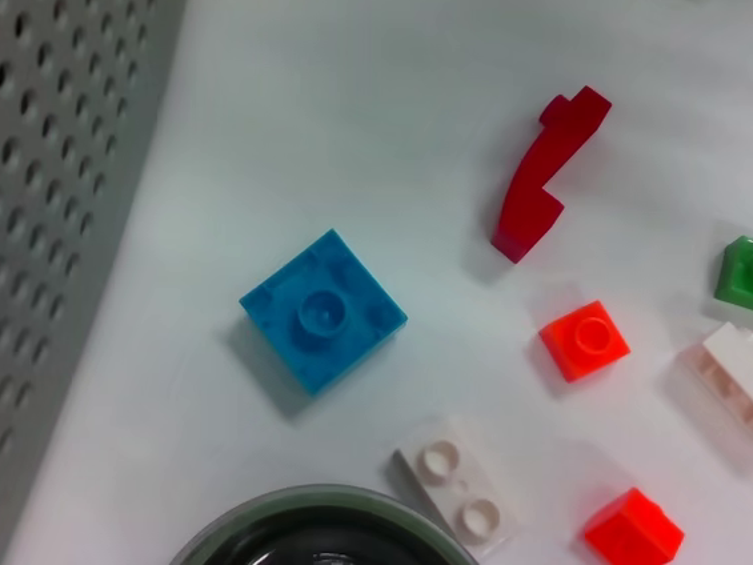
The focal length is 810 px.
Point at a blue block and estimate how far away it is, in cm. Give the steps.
Position in the image: (321, 311)
Edge pixels: (287, 264), (361, 359)
Size in pixels = sqrt((361 - 287)**2 + (359 - 264)**2) = 120 px
Actual size ~ 3.2 cm
Depth = focal length * actual size / size in pixels = 810 * 3.2 / 120 = 21.6 cm
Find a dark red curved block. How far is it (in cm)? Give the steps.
Position in the image: (532, 211)
Edge pixels: (507, 256), (587, 87)
Size in pixels = sqrt((587 - 507)**2 + (256 - 87)**2) = 187 px
Actual size ~ 5.1 cm
Depth = focal length * actual size / size in pixels = 810 * 5.1 / 187 = 22.1 cm
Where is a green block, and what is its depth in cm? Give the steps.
Position in the image: (736, 284)
Edge pixels: (735, 241), (735, 304)
Size in pixels = 304 - 241 = 63 px
Actual size ~ 1.6 cm
Depth = focal length * actual size / size in pixels = 810 * 1.6 / 63 = 20.6 cm
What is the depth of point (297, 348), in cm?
21.0
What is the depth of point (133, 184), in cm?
21.8
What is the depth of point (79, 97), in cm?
17.3
